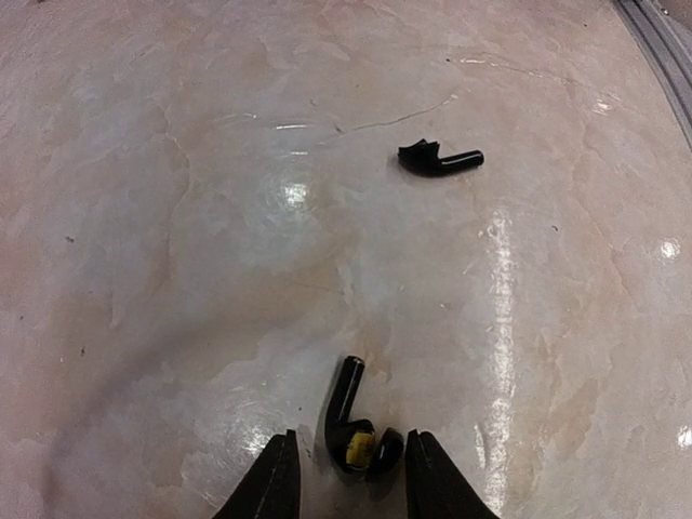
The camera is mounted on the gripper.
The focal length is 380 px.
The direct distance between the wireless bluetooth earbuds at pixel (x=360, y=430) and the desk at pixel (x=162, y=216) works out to 98 millimetres.
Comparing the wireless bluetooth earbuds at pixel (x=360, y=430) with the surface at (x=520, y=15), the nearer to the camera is the wireless bluetooth earbuds at pixel (x=360, y=430).
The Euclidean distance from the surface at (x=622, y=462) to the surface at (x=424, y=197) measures 120 millimetres.
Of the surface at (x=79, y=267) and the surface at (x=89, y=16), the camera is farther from the surface at (x=89, y=16).
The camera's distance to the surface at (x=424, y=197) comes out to 131 millimetres.
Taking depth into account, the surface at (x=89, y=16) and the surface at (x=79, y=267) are 205 millimetres apart.
